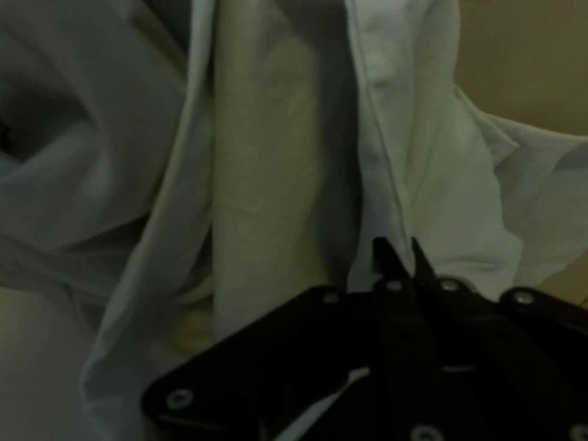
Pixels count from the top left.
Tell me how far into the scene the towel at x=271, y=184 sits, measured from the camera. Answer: 16.4 centimeters
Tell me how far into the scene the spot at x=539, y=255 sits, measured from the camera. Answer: 31.7 centimeters
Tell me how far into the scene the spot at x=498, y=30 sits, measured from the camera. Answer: 22.2 centimeters
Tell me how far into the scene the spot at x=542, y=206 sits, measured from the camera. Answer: 28.9 centimeters
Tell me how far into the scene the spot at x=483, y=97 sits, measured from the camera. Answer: 24.7 centimeters
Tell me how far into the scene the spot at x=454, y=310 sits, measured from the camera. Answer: 11.3 centimeters
